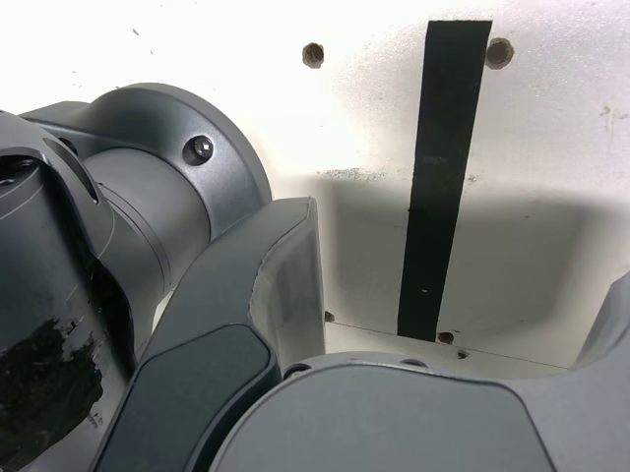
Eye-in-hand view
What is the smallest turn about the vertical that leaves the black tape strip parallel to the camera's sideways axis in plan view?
~87°
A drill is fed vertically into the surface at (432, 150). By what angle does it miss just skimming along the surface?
~89°
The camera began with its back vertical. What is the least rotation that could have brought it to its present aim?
~53°
